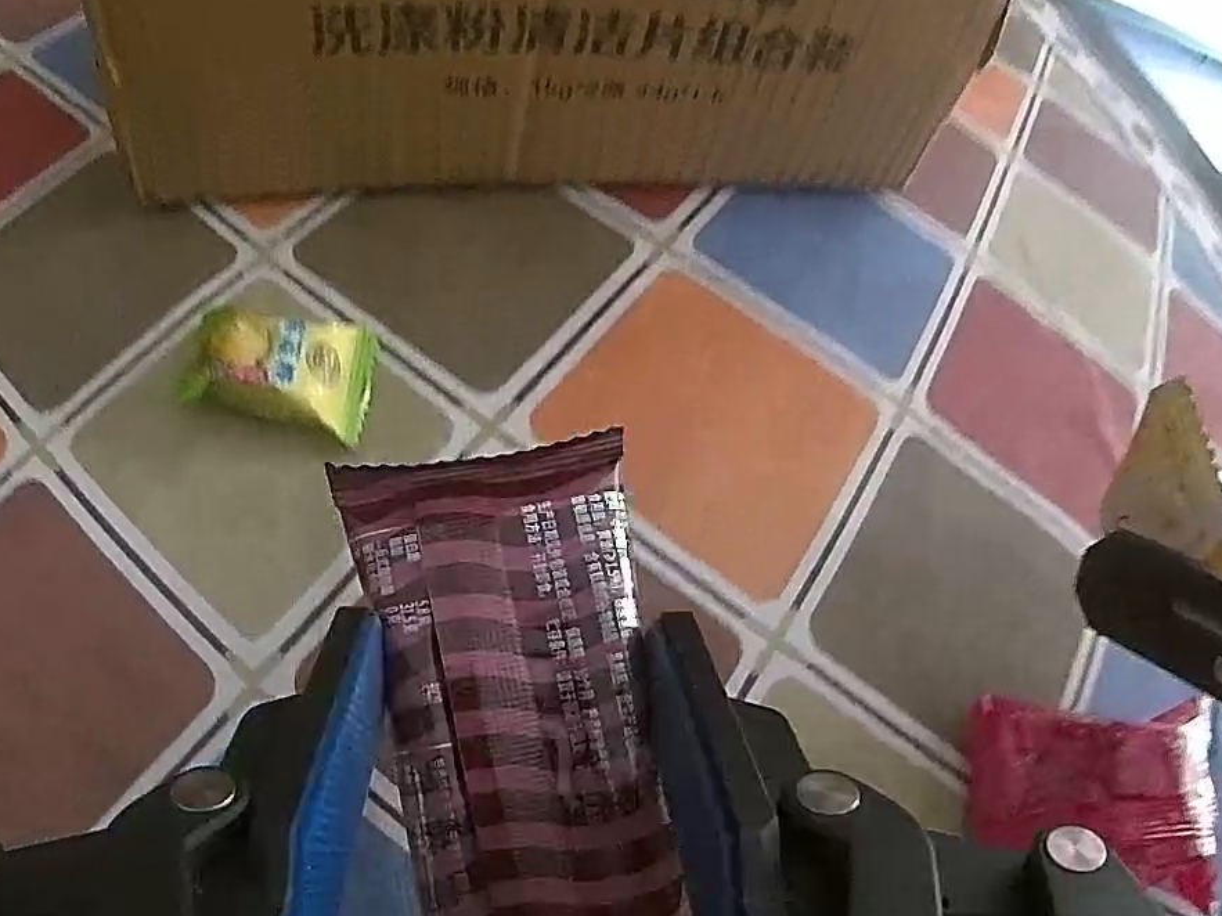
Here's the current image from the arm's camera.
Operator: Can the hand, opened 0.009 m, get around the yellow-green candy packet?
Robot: No
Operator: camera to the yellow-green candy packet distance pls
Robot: ~0.171 m
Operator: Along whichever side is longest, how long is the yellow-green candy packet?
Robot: ~0.039 m
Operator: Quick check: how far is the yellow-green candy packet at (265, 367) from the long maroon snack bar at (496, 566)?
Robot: ~0.075 m
